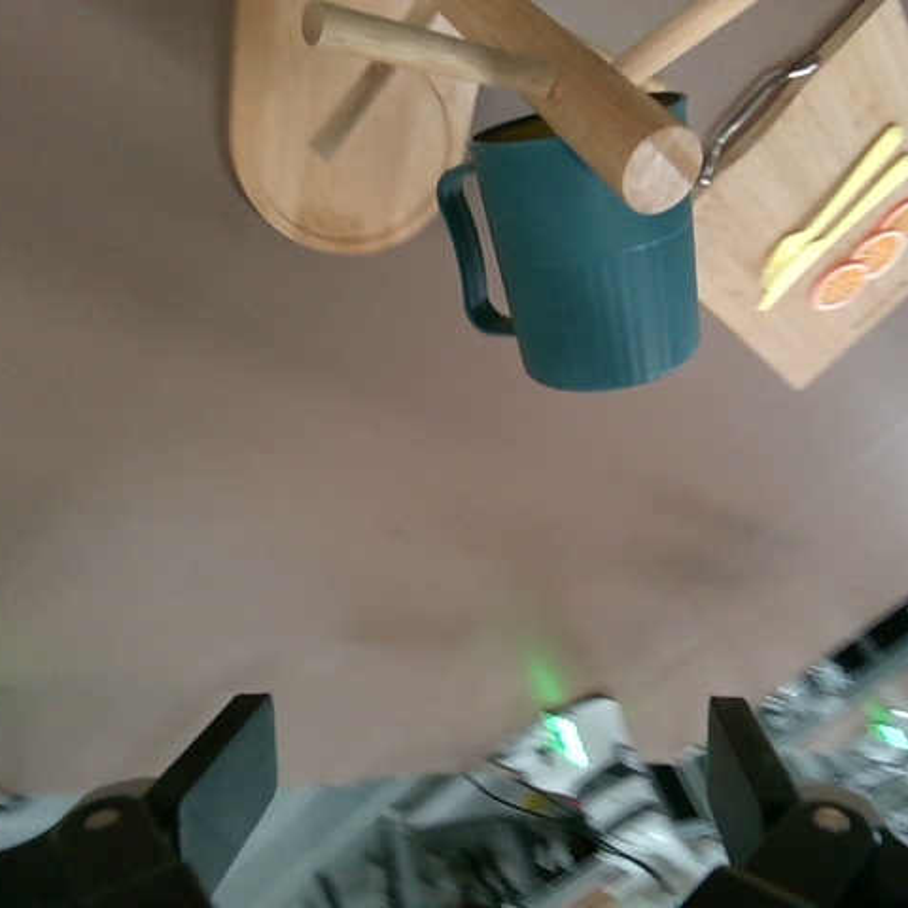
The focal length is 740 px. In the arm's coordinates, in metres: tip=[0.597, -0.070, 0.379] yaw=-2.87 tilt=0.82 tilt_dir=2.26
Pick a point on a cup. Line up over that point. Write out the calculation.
Cup: at (596, 273)
Going straight down, the gripper lands at: (240, 122)
Gap right in the picture ≈ 0.091 m
Gap up in the picture ≈ 0.024 m, after correcting for the viewing angle (in raw pixels, the point is below the landing spot)
Picture right, in the arm's axes = (cos(yaw), sin(yaw)) = (cos(-2.87), sin(-2.87)) = (-0.963, -0.268)
Picture up, in the arm's axes = (-sin(yaw), cos(yaw)) = (0.268, -0.963)
Move = gap right · picture right + gap up · picture up = 0.091 · (-0.963, -0.268) + 0.024 · (0.268, -0.963) = (-0.081, -0.048) m
Target = tip + move = (0.597, -0.070) + (-0.081, -0.048) = (0.516, -0.118) m
Distance to move = √((-0.081)² + (-0.048)²) = 0.094 m
Already lined up (within 0.02 m)? 0.094 ≥ 0.02, so no
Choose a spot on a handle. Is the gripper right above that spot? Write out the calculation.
Handle: at (487, 320)
Going straight down, the gripper lands at: (240, 122)
Gap right in the picture ≈ 0.073 m
Gap up in the picture ≈ -0.038 m
Picture right, in the arm's axes = (cos(yaw), sin(yaw)) = (cos(-2.87), sin(-2.87)) = (-0.963, -0.268)
Picture up, in the arm's axes = (-sin(yaw), cos(yaw)) = (0.268, -0.963)
Move = gap right · picture right + gap up · picture up = 0.073 · (-0.963, -0.268) + (-0.038) · (0.268, -0.963) = (-0.080, 0.017) m
Target = tip + move = (0.597, -0.070) + (-0.080, 0.017) = (0.517, -0.053) m
Distance to move = √((-0.080)² + 0.017²) = 0.082 m
Lined up (within 0.02 m)? 0.082 ≥ 0.02, so no
